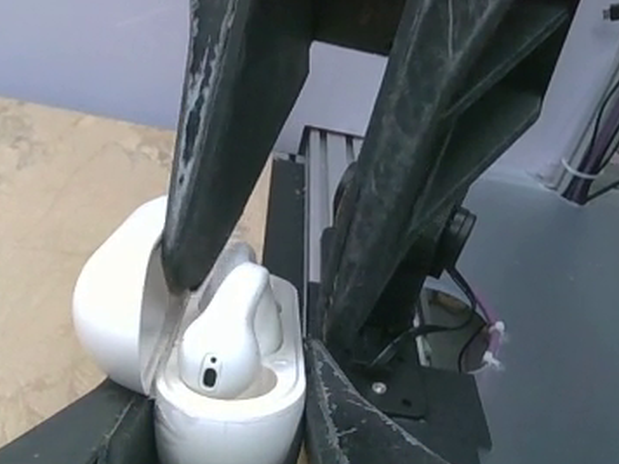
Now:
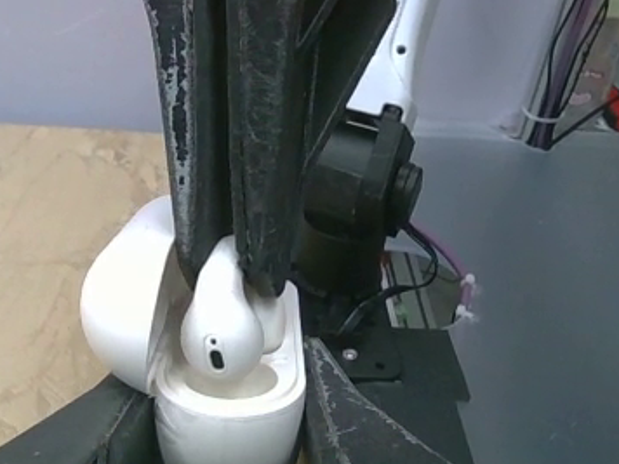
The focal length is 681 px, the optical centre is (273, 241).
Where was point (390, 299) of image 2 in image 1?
[419, 337]
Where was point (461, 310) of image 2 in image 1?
[488, 356]
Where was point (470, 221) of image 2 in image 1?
[502, 267]
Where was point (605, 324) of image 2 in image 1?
out of view
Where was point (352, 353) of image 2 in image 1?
[381, 387]
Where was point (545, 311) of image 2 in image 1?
[569, 369]
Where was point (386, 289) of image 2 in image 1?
[418, 326]
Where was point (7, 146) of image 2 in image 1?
[54, 131]
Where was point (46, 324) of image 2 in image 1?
hidden
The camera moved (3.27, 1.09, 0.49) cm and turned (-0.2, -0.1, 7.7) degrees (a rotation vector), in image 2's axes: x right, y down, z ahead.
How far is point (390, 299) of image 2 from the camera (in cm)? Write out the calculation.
Same point in image 1: (419, 337)
Lens distortion: small
Without the rotation = (419, 337) rotated by (0.2, 0.1, -7.7) degrees = (432, 314)
Shift in x = 432 - 390 = 42 px
Pixels from centre = 432 - 273 = 159 px
Depth = (focal length · move right - pixels from centre · move ahead) / shift = (681 · 3.27 - 159 · 0.49) / 42 = (2226.87 - 77.91) / 42 = 2148.96 / 42 = 51.2 cm
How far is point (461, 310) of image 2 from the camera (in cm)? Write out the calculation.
Same point in image 1: (488, 356)
Lens distortion: small
Without the rotation = (488, 356) rotated by (0.2, 0.1, -7.7) degrees = (503, 324)
Shift in x = 503 - 461 = 42 px
Pixels from centre = 503 - 273 = 230 px
Depth = (focal length · move right - pixels from centre · move ahead) / shift = (681 · 3.27 - 230 · 0.49) / 42 = (2226.87 - 112.7) / 42 = 2114.17 / 42 = 50.3 cm
